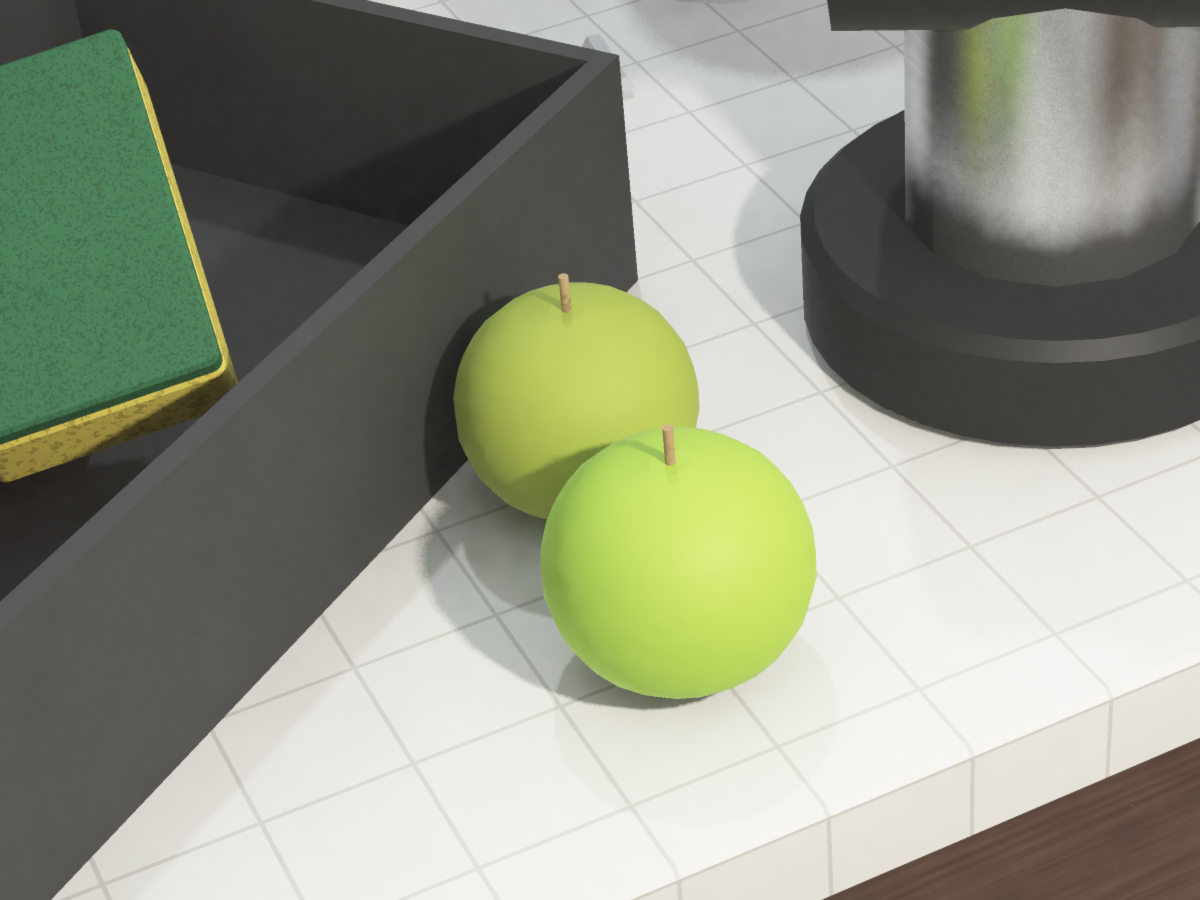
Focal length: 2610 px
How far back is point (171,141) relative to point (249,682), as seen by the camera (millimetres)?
189 mm.
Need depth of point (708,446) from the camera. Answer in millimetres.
604 mm.
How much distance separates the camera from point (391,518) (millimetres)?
676 mm.
